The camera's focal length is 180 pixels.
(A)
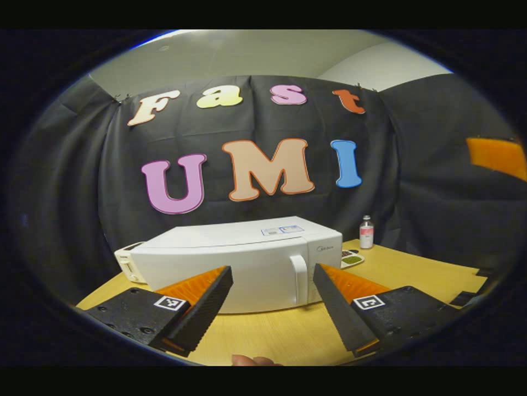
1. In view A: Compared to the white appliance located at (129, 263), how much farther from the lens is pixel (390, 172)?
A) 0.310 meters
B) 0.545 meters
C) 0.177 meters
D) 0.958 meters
A)
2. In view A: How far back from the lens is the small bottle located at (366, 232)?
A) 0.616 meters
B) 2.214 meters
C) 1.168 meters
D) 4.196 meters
A)
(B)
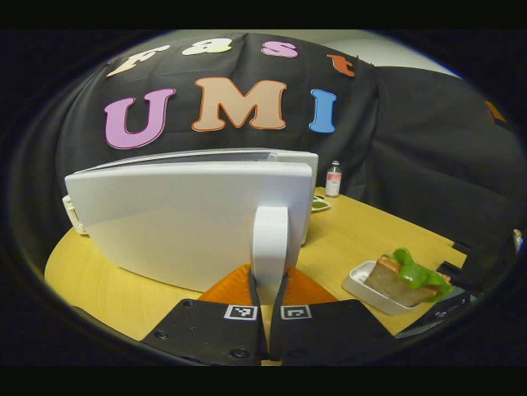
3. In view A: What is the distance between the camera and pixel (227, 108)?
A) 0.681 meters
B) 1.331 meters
A)
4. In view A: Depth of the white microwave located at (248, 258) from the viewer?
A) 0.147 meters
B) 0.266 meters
B)
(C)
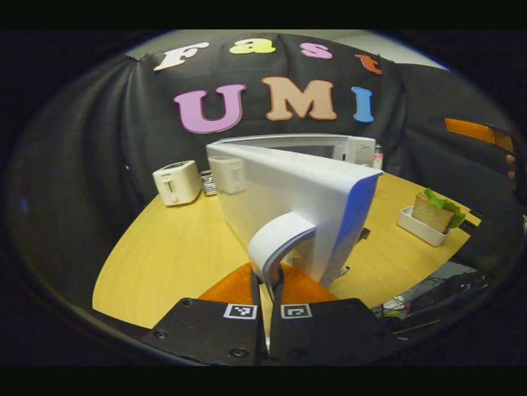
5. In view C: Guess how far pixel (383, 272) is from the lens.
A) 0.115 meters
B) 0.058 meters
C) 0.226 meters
C)
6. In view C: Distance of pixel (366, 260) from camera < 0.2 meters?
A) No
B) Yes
A)
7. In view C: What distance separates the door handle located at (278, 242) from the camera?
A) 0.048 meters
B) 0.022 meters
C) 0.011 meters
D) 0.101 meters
D)
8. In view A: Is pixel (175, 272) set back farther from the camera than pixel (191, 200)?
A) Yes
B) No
B)
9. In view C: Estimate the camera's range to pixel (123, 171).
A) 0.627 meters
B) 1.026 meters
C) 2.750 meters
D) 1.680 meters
A)
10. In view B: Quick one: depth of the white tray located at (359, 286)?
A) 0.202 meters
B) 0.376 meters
A)
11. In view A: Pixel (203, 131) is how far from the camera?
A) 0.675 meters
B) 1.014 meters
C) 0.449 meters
A)
